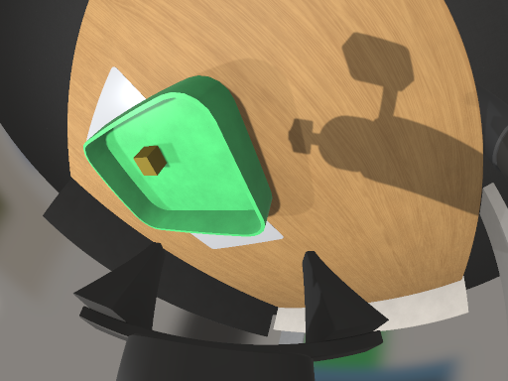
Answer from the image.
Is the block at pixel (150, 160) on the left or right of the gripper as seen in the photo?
Left
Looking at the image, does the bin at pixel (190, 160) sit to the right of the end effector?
Nope
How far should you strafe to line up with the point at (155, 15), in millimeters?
Left by 103 mm
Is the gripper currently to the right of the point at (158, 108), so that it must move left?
Yep
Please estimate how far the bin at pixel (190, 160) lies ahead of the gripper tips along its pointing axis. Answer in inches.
About 8.3 in
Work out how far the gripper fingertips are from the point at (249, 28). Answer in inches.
About 7.7 in
